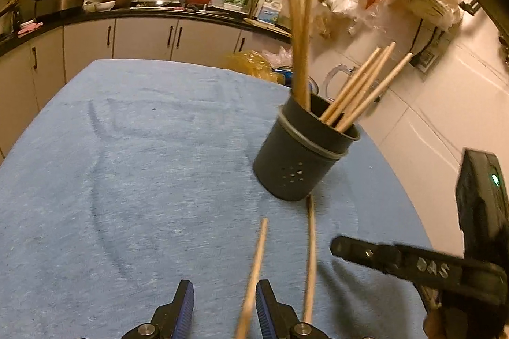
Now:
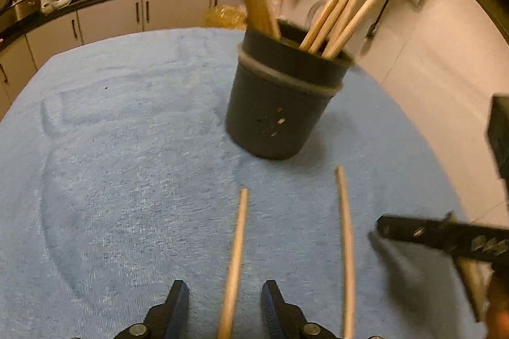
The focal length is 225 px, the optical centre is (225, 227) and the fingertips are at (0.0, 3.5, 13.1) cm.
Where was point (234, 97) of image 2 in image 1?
[265, 146]
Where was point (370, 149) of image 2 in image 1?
[361, 200]
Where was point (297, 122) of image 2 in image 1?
[309, 175]
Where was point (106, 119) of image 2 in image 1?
[155, 137]
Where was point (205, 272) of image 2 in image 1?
[232, 274]
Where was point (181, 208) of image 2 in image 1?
[217, 223]
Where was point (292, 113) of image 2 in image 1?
[307, 167]
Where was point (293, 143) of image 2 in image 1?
[303, 190]
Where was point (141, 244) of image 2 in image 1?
[186, 244]
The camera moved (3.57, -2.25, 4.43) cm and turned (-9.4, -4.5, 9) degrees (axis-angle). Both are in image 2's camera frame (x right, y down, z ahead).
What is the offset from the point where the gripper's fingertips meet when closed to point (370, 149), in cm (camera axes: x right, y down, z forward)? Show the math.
In image 1: (361, 200)
Lens distortion: too large to triangulate
Depth ≈ 21.2 cm
Right of the camera ≈ 17.0 cm
Down from the camera ≈ -9.2 cm
Offset = (right, down, depth) - fingertips = (17.0, -9.2, 21.2) - (0.0, 3.5, 13.1) = (17.0, -12.7, 8.1) cm
Between the fingers? no
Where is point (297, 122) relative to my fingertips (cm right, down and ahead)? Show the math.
In image 1: (309, 175)
Lens distortion: significant, but it mostly cancels in the depth
With the camera's turn undone = (309, 175) rotated by (9.4, 4.5, -9) degrees = (322, 116)
Parallax in x = 322 - 297 = 25 px
Pixels from centre = 322 - 225 = 97 px
Depth = (focal length · move right - pixels from centre · move ahead) / parallax = (225 · 3.57 - 97 · 4.43) / 25 = (803.25 - 429.71) / 25 = 373.54 / 25 = 14.9 cm
Right of the camera ≈ 5.4 cm
Down from the camera ≈ -7.9 cm
Offset = (right, down, depth) - fingertips = (5.4, -7.9, 14.9) - (0.0, 3.5, 13.1) = (5.4, -11.4, 1.8) cm
Between the fingers? no
